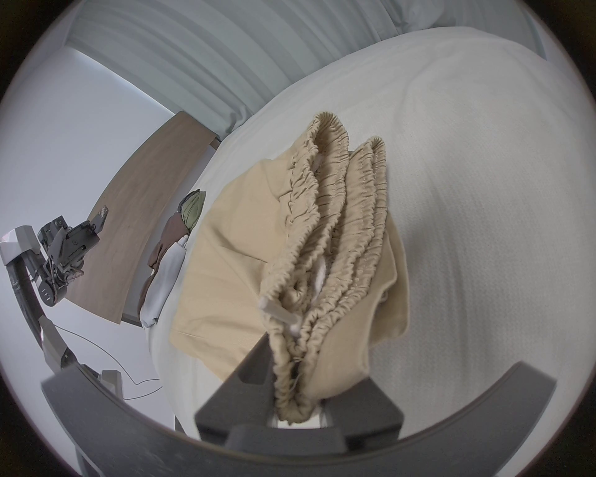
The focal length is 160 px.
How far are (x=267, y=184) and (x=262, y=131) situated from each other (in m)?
0.41

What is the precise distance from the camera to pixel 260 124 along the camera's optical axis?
1.788ft

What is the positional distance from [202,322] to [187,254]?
316mm

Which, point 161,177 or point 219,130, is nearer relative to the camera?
point 161,177

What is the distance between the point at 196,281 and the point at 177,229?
396 mm

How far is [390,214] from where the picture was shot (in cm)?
8.7

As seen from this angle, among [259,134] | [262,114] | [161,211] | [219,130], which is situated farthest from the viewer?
[219,130]

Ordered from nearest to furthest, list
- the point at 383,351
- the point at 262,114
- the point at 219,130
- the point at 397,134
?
the point at 383,351, the point at 397,134, the point at 262,114, the point at 219,130

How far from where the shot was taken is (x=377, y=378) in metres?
0.06

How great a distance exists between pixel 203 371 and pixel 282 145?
36.1cm

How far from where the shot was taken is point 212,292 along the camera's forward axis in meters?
0.13

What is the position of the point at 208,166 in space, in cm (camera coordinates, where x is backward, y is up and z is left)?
(-91.0, 47.0, 57.4)

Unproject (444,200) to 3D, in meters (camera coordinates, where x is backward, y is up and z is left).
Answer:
(-0.075, 0.023, -0.089)

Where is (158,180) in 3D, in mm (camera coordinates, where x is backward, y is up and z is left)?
(-791, 371, 883)

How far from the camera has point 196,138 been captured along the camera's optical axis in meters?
1.02

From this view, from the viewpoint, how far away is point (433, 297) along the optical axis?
63 millimetres

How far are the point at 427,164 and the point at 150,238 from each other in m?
1.14

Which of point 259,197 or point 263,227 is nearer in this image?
point 263,227

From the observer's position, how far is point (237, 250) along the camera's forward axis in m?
0.14

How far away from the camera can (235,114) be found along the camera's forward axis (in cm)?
99.3

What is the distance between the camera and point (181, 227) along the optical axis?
438mm

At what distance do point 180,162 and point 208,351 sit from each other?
4.171 ft

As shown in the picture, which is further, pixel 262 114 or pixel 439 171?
pixel 262 114
